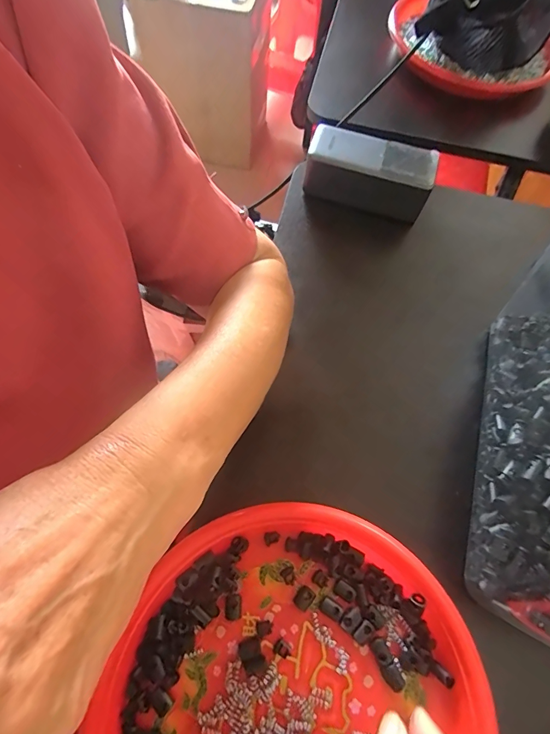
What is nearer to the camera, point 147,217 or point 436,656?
point 147,217

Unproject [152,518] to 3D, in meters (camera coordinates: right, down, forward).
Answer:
(-0.047, 0.058, 0.151)

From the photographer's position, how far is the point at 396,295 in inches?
16.05

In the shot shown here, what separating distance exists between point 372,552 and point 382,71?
47.85 inches

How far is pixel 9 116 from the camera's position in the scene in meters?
0.169

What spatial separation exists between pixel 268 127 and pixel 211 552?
168.2 cm

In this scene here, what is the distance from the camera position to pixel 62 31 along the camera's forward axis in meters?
0.176

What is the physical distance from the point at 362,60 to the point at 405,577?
1.294 meters

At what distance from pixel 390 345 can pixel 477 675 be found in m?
0.253

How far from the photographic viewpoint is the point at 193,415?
0.590 ft

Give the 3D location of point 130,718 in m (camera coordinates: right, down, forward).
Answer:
(-0.090, 0.219, 0.246)

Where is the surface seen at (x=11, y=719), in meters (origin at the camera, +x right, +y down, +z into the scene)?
(-0.065, 0.087, 0.098)

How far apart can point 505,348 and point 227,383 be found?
27.8 cm

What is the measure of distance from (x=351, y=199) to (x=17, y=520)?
0.417 m

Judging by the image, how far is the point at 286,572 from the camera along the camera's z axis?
11.16 inches

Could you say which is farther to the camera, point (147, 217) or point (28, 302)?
point (147, 217)

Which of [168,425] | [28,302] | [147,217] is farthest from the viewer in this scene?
[147,217]

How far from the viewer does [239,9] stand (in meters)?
1.076

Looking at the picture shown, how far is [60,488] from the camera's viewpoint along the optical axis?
0.138 m

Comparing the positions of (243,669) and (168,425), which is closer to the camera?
(168,425)

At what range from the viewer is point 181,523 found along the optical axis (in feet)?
0.536

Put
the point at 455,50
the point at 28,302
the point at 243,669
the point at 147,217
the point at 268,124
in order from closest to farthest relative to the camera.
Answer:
the point at 28,302
the point at 147,217
the point at 243,669
the point at 455,50
the point at 268,124

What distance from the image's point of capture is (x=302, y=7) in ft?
4.924
